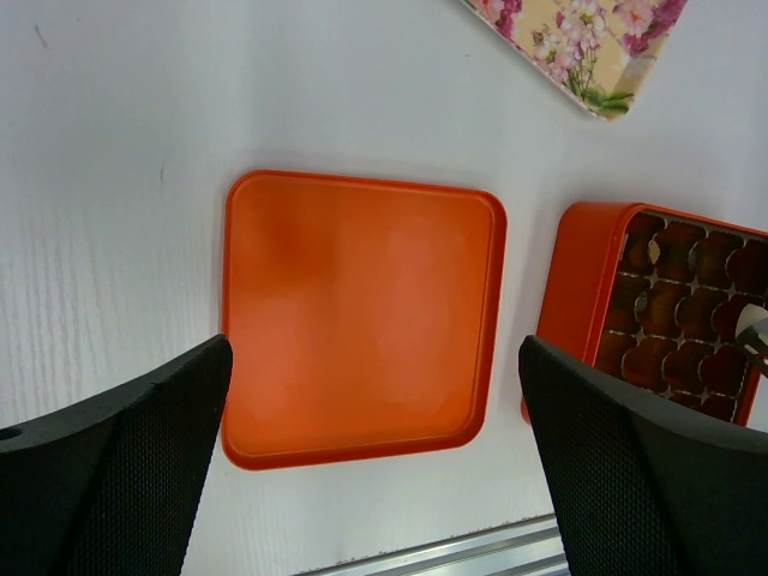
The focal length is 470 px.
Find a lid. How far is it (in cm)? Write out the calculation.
Position in the image: (364, 282)
Endpoints: (357, 458), (367, 180)
Size in the image = sqrt((367 - 357)^2 + (458 - 180)^2) = 278 px
Physical size ≈ 18.9 cm
Depth = focal length * physical size / size in the image = 470 * 18.9 / 278 = 32.0 cm
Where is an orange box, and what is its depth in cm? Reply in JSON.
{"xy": [652, 285], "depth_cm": 33.7}
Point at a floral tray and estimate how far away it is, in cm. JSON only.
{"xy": [598, 47], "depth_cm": 33.4}
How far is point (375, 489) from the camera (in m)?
0.340
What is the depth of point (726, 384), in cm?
38.3
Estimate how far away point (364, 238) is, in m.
0.302
